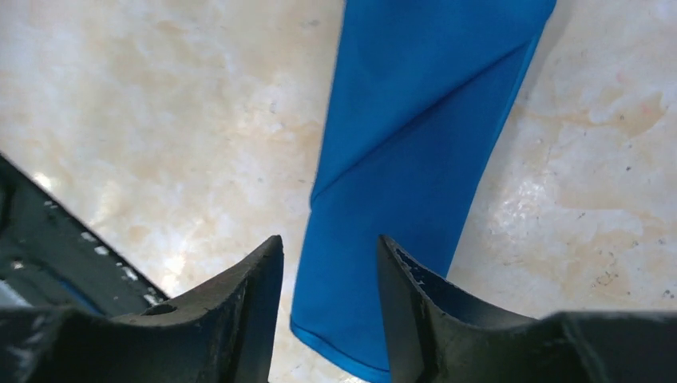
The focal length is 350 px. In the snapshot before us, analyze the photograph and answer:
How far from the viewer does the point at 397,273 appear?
10.1cm

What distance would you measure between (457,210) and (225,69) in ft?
0.526

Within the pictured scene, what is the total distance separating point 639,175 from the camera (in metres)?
0.160

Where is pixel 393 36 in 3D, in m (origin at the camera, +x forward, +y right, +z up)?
(0.167, 0.027, 0.076)

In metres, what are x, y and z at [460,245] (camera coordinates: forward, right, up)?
(0.193, 0.068, -0.029)

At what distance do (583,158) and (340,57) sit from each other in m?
0.130

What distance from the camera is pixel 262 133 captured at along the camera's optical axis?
21.5 cm

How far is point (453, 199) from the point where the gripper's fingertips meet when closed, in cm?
7.1

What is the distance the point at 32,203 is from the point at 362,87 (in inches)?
12.22

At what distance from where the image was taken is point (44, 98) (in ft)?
0.871

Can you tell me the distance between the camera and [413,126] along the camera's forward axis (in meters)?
0.174

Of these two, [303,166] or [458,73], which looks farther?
[303,166]

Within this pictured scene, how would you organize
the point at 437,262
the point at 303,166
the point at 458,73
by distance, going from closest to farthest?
the point at 458,73 → the point at 437,262 → the point at 303,166

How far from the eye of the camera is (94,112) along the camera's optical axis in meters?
0.253

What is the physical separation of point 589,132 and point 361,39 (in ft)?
0.388

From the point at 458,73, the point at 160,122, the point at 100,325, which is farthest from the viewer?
the point at 160,122

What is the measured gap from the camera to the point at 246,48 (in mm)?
205

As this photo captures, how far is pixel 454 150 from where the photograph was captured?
17.2 centimetres

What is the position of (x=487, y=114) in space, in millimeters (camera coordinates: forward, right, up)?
(165, 71, 38)

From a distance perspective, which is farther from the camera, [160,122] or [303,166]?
[160,122]

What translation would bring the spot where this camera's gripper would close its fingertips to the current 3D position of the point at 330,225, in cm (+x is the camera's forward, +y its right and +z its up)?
(4.8, -0.1, 0.3)

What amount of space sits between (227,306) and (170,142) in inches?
7.77

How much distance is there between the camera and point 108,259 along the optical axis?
0.931 feet

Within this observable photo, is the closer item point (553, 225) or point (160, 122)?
point (553, 225)

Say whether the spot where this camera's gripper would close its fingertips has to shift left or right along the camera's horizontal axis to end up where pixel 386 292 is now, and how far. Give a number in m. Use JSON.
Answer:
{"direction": "right", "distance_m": 0.020}

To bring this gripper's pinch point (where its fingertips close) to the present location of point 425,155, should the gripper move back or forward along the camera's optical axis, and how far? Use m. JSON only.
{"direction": "forward", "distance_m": 0.027}
